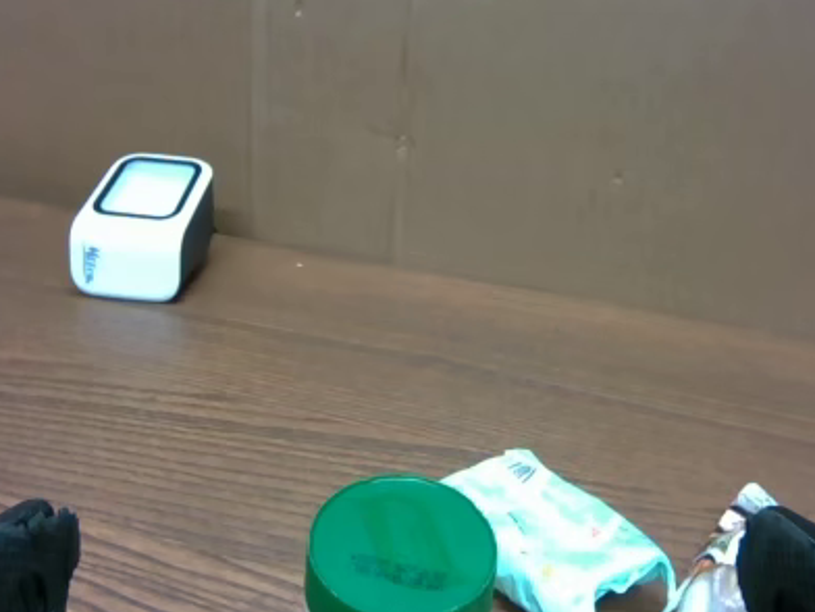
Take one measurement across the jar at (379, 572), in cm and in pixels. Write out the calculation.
Actual size ≈ 6.0 cm
Edge pixels: (306, 572), (493, 572)
Size in pixels = 493 − 306 = 187 px
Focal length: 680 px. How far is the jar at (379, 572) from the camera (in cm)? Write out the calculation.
Depth = focal length × actual size ÷ size in pixels = 680 × 6.0 ÷ 187 = 21.8 cm
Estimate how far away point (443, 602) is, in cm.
20.8
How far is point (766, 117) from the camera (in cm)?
52.7
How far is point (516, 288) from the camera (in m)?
0.635
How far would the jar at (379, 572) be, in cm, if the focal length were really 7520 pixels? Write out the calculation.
Depth = focal length × actual size ÷ size in pixels = 7520 × 6.0 ÷ 187 = 241.3 cm
